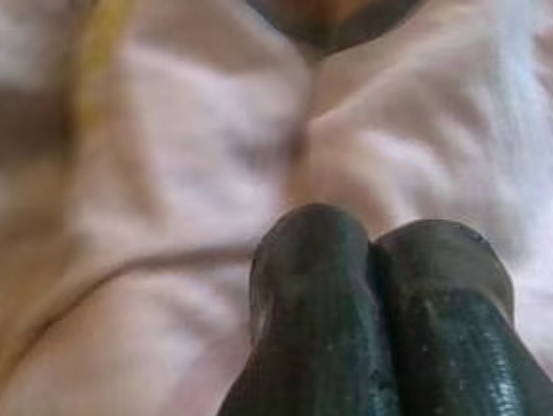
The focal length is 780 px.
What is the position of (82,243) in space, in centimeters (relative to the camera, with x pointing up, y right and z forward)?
(-0.8, -4.5, 17.9)

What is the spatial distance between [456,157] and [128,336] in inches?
3.93

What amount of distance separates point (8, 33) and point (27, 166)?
4.4 cm

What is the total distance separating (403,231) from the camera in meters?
0.096

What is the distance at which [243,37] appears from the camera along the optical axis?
0.720ft

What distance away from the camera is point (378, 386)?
0.064 metres

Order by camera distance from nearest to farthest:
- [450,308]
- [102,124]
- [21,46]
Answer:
[450,308] < [102,124] < [21,46]

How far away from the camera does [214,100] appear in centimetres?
20.7

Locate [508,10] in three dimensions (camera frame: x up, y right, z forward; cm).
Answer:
(6.2, 7.2, 23.8)

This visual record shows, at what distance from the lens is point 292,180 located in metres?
0.208

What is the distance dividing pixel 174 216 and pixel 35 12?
116 mm

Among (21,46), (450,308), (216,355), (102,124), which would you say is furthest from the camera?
(21,46)

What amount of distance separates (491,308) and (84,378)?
112 millimetres

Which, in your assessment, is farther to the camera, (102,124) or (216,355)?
(102,124)

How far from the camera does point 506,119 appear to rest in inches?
8.87

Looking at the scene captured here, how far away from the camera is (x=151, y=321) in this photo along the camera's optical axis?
17.0cm

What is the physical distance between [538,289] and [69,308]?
12.5 centimetres

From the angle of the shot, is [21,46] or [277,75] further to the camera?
[21,46]

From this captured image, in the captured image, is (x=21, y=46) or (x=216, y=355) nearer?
(x=216, y=355)

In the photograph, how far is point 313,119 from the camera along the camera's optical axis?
0.214 meters

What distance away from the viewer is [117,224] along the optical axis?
0.588 ft

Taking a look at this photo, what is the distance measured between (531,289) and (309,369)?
0.161 meters

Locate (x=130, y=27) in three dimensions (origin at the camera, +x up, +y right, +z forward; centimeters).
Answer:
(5.0, -4.1, 21.4)
